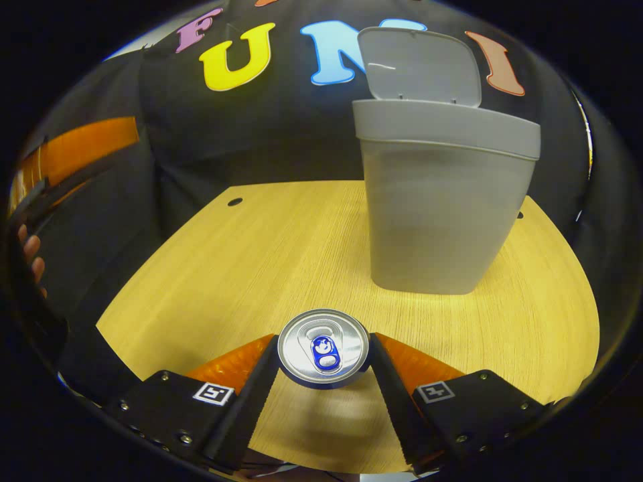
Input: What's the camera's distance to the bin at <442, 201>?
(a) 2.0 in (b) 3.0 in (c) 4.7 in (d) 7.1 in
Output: (d)
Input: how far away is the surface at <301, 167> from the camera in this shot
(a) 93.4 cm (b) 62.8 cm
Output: (b)
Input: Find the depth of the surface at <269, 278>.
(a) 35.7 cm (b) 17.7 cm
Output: (a)
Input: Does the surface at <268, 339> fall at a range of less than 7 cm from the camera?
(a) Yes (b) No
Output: (b)
